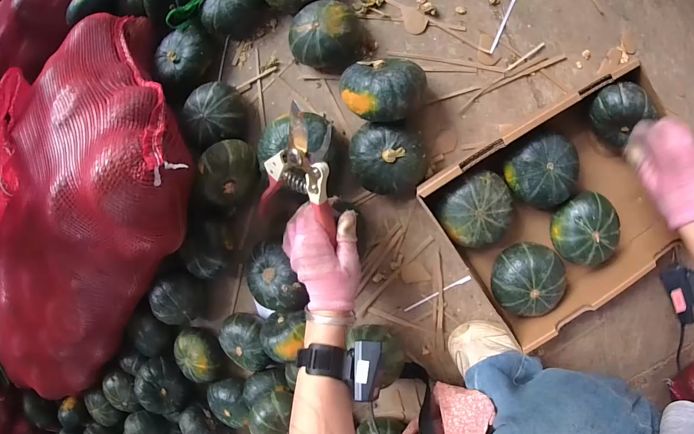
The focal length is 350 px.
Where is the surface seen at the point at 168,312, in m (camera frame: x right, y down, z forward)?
(-0.276, 0.130, 0.470)

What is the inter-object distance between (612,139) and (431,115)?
0.243 metres

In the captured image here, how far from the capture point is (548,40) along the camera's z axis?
0.387 metres

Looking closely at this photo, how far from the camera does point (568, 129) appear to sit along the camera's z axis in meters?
0.394

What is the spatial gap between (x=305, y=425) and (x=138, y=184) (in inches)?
11.43

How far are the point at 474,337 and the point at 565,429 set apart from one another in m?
0.296

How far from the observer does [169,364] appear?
1.730 feet

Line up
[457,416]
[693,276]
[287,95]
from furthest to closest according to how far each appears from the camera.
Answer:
[287,95], [457,416], [693,276]

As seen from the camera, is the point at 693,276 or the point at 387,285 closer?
the point at 693,276

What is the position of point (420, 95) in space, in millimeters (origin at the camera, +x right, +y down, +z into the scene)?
(76, -138, 374)

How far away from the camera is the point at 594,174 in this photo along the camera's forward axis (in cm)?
44.2

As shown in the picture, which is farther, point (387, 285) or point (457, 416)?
point (387, 285)

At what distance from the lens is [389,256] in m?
0.488

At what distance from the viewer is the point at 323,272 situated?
1.227 ft

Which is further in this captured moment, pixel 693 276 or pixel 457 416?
pixel 457 416

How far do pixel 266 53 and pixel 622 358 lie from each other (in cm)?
76.8

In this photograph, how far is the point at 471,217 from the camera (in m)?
0.387

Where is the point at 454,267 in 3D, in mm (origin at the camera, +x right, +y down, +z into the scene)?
(150, 70, 473)

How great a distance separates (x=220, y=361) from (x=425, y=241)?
39.5 centimetres

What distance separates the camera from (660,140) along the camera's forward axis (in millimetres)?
249

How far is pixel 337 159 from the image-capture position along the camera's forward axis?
0.452m

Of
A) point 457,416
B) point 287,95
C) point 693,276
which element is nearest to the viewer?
point 693,276

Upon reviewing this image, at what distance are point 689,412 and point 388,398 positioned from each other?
0.486m
